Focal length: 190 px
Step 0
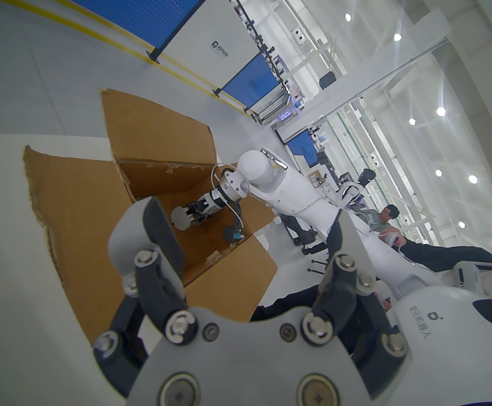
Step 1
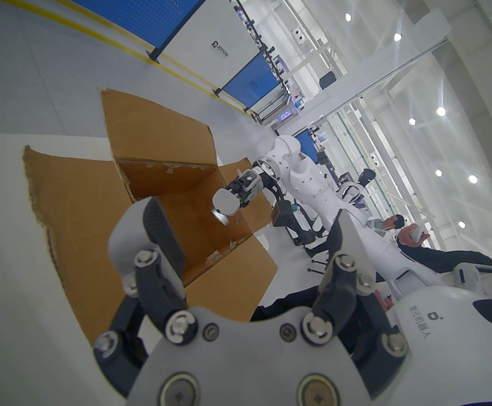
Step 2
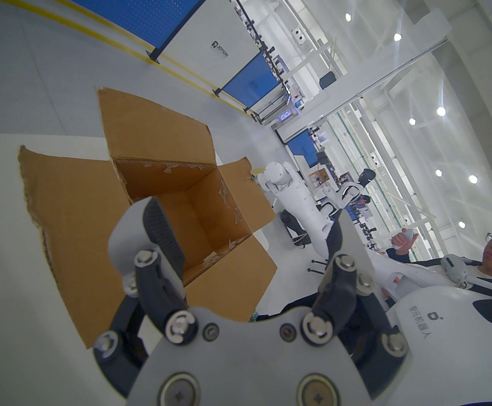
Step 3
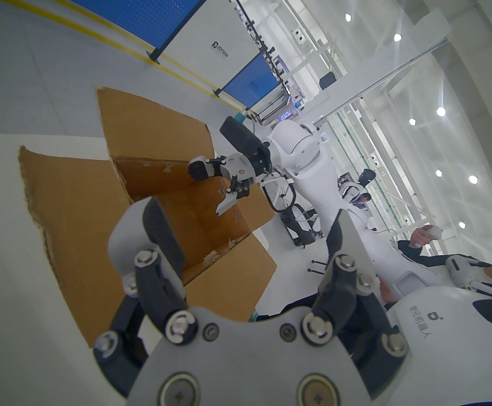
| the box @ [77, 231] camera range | 8.7 in |
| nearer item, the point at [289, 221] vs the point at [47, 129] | the point at [47, 129] |
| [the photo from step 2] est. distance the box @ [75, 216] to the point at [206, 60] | 129.0 in |
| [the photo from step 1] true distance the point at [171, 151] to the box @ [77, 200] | 8.8 in |
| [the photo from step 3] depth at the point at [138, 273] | 3.1 in |
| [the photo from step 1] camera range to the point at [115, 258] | 3.3 in |
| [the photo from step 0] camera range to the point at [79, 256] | 8.5 in |
